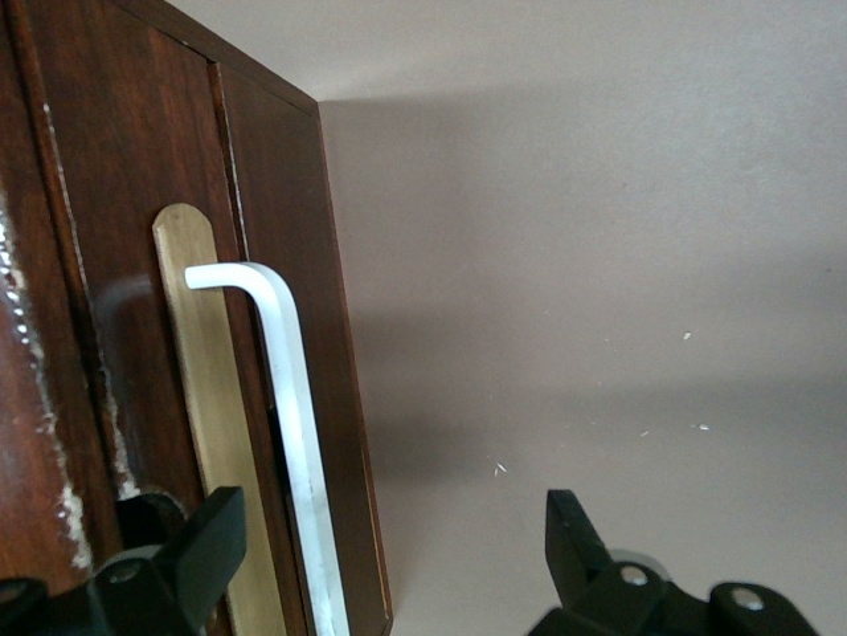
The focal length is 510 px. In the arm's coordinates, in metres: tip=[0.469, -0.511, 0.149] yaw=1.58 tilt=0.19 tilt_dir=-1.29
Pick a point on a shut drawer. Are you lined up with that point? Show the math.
Shut drawer: pixel (219, 437)
Spot straight below the gripper: (458, 387)
Offset right in the image ≈ -0.063 m
Offset up in the image ≈ 0.022 m, ignoring height (the point only appears below the landing spot because of the viewpoint)
Image right, in the arm's axes = (cos(yaw), sin(yaw)) = (cos(1.58), sin(1.58)) = (-0.009, 1.000)
Image up, in the arm's axes = (-sin(yaw), cos(yaw)) = (-1.000, -0.009)
Move = offset right · image right + offset up · image up = -0.063 · (-0.009, 1.000) + 0.022 · (-1.000, -0.009) = (-0.021, -0.063) m
Target = tip + move = (0.469, -0.511) + (-0.021, -0.063) = (0.448, -0.574) m
Length of the move = √((-0.021)² + (-0.063)²) = 0.066 m
Lined up (within 0.02 m)? 0.066 ≥ 0.02, so no
